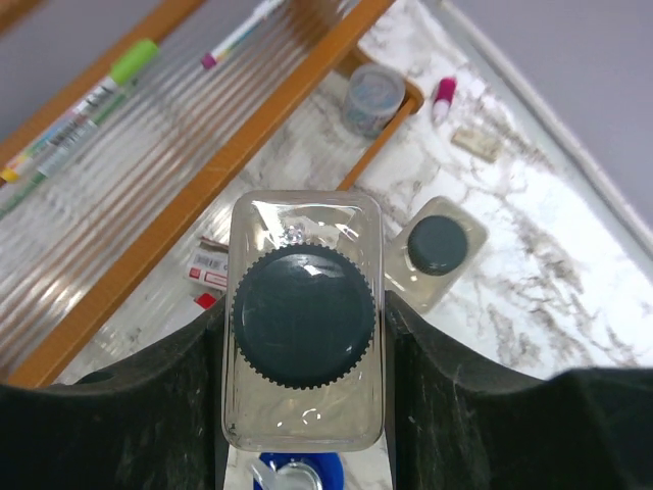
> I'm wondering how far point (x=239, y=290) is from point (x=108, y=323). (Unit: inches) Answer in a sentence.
It comes to 14.2 inches.
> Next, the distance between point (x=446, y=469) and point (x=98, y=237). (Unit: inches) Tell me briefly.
Approximately 17.5 inches.
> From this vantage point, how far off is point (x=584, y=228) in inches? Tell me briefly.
About 17.2 inches from the camera.
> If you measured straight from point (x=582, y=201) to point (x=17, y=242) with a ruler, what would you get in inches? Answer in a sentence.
My estimate is 24.2 inches.
